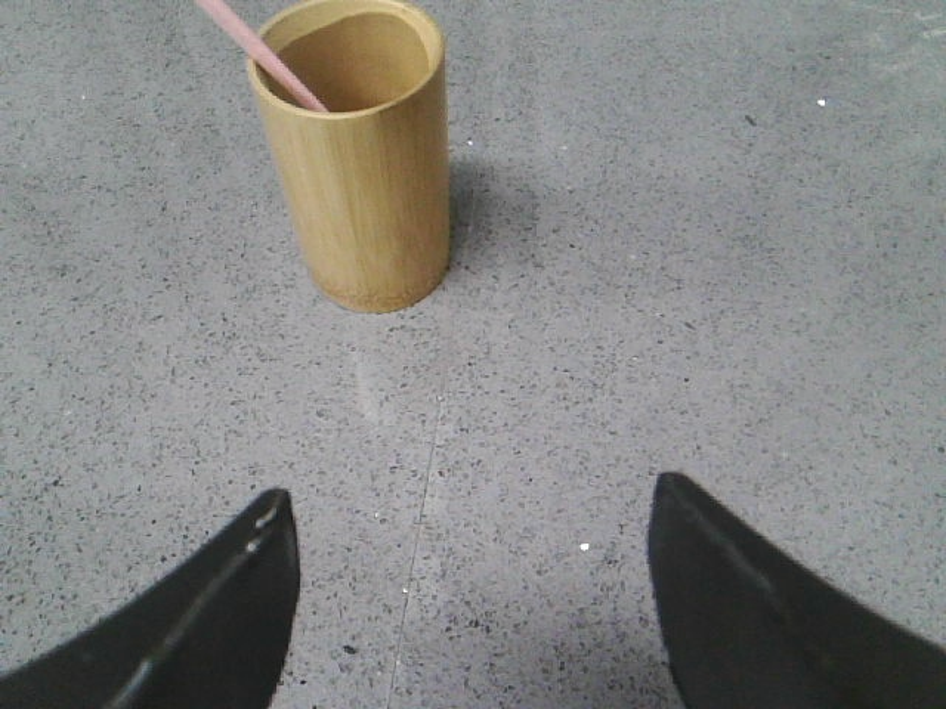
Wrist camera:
- The pale pink chopstick at [284, 73], relative to the gripper: left side or right side?
- Left
- How far are the fingers' ends from the bamboo cup at [362, 166]? A rough figure will do. Spell it out.
- Two hundred twelve millimetres
- Would the pale pink chopstick at [284, 73] remain out ahead of the end effector after it moves 100 millimetres forward?
- Yes
- Gripper frame: the pale pink chopstick at [284, 73]'s up/down offset from the tool axis? A rough figure will do. Spell it out.
- Sixty-seven millimetres up
